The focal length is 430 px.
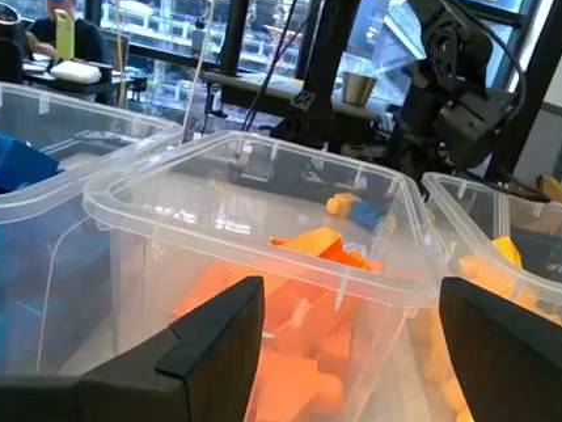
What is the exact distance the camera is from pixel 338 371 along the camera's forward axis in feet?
0.754

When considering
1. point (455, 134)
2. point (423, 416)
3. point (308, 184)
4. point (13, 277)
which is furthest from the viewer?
point (455, 134)

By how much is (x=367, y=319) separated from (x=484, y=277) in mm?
76

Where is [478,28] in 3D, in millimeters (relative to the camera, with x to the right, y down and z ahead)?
(232, -214, 489)

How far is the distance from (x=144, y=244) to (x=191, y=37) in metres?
3.540

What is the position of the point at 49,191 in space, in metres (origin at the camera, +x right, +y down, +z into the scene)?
(-0.108, -0.009, 0.204)

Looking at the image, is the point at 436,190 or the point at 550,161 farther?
the point at 550,161

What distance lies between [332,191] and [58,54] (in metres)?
2.311

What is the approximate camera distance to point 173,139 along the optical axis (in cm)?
35.9

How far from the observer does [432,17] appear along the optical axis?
519 mm

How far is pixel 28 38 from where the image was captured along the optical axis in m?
1.843

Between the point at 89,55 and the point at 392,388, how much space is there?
255.5cm

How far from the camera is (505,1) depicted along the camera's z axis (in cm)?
328.2

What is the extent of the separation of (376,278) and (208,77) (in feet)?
3.475

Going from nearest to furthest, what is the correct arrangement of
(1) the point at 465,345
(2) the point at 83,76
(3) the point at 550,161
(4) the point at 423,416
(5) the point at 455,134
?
(1) the point at 465,345 < (4) the point at 423,416 < (5) the point at 455,134 < (3) the point at 550,161 < (2) the point at 83,76

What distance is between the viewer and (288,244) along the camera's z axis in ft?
1.173

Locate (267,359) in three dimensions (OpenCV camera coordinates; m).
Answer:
(-0.007, 0.080, 0.227)

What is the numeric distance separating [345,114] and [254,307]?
0.996 metres

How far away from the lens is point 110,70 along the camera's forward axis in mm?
2284

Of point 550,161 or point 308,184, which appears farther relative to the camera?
point 550,161

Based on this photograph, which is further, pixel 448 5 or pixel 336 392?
pixel 448 5

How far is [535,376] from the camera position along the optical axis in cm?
6.4

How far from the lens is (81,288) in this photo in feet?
0.947
